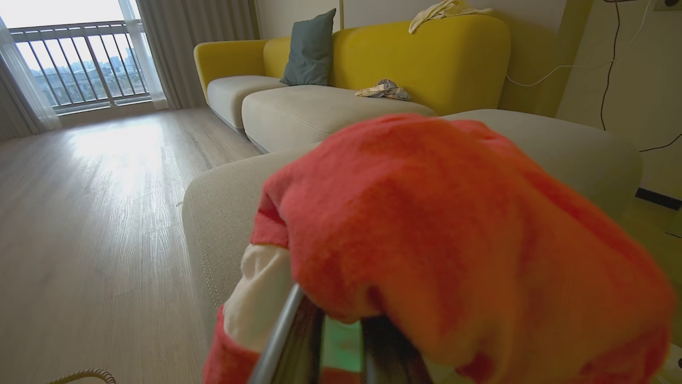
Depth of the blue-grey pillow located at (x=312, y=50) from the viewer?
1583mm
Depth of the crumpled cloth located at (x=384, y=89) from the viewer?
1112mm
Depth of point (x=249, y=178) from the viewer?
508mm
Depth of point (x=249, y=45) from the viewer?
2424mm
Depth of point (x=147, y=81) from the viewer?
2815mm
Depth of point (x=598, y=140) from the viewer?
590mm
